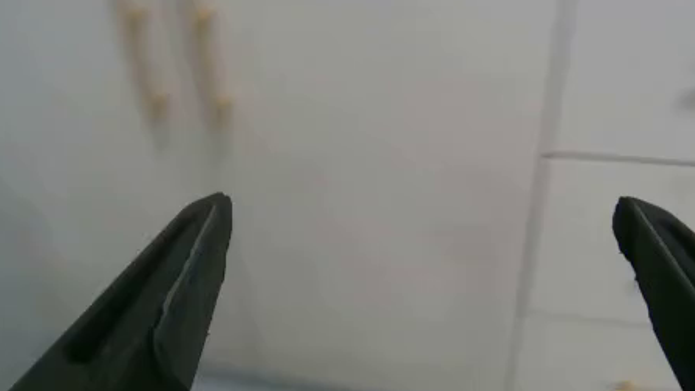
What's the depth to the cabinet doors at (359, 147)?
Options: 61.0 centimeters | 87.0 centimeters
61.0 centimeters
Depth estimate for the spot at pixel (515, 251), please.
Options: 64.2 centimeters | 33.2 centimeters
64.2 centimeters
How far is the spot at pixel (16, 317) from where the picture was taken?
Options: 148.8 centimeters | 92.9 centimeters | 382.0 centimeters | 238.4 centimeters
92.9 centimeters
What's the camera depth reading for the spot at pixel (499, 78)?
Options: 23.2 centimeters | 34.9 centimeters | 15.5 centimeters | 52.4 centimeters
52.4 centimeters
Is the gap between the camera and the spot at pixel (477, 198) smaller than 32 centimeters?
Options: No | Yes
No
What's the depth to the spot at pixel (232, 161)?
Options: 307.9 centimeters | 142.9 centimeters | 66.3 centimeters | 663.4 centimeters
66.3 centimeters
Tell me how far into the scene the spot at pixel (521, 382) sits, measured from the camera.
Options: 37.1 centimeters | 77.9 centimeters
77.9 centimeters
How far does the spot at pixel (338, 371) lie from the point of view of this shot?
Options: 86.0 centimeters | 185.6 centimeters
86.0 centimeters
